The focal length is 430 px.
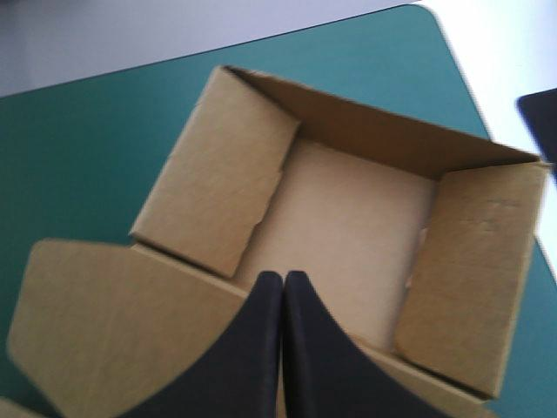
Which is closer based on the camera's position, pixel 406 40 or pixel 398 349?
pixel 398 349

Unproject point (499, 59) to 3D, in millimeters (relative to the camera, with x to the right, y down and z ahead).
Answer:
(253, -147, 494)

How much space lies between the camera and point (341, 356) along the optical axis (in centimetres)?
7.8

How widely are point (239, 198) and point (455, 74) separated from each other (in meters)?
0.292

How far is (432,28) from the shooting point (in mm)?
522

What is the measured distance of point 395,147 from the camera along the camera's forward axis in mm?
407

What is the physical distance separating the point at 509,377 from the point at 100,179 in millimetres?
459

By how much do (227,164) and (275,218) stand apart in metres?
0.100

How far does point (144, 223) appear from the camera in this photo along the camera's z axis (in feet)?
1.070

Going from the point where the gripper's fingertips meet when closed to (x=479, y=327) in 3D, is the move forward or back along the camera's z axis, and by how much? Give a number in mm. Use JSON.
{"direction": "forward", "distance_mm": 190}

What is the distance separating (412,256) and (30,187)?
0.435 m

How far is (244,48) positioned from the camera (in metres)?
0.546

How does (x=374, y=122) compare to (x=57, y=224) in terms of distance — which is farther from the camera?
(x=57, y=224)

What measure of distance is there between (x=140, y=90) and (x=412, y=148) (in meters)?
0.341

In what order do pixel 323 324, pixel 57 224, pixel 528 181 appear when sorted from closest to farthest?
1. pixel 323 324
2. pixel 528 181
3. pixel 57 224

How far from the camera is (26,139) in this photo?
0.536m

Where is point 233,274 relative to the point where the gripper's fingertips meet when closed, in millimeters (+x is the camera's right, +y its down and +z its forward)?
(-45, 55, 314)

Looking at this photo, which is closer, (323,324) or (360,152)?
(323,324)

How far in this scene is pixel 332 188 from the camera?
456 mm

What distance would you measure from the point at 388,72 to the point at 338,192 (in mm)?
163

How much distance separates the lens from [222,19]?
56.6 cm

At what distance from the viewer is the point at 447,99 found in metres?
0.483

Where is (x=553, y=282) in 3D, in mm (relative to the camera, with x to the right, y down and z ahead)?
(255, 86, 400)

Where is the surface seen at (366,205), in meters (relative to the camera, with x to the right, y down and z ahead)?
(0.093, 0.018, 0.445)

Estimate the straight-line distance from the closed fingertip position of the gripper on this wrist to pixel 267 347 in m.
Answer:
0.041

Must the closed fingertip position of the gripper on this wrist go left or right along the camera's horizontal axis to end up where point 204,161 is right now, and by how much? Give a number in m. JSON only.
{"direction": "left", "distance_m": 0.062}

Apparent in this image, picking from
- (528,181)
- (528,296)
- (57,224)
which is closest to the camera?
(528,181)
